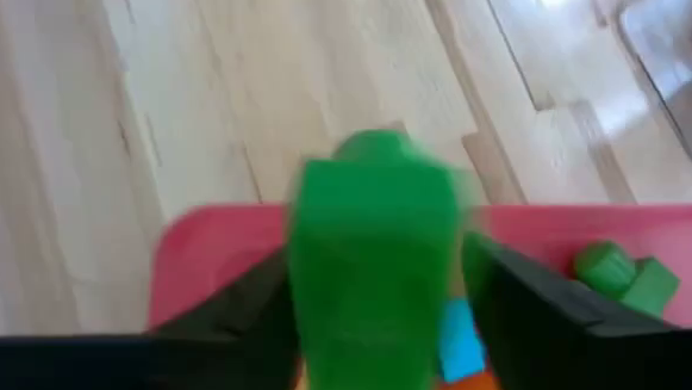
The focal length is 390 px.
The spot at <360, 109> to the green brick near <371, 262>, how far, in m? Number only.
0.160

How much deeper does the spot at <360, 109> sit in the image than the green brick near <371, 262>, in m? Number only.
0.147

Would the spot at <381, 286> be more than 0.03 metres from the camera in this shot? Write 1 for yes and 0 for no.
1

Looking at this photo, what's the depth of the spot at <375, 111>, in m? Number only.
0.225

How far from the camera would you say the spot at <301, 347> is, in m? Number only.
0.087

